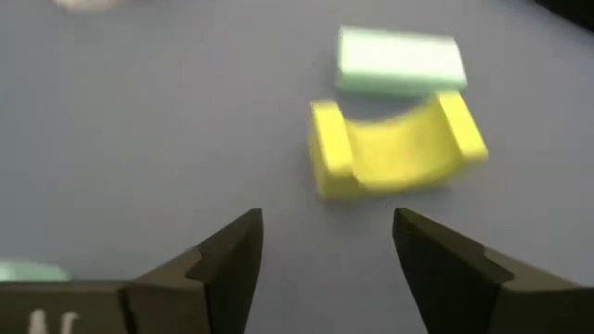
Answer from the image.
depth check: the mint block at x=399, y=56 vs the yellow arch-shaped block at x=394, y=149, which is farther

the mint block

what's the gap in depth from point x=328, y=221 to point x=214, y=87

3.0 cm

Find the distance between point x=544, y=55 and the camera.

16.4 cm

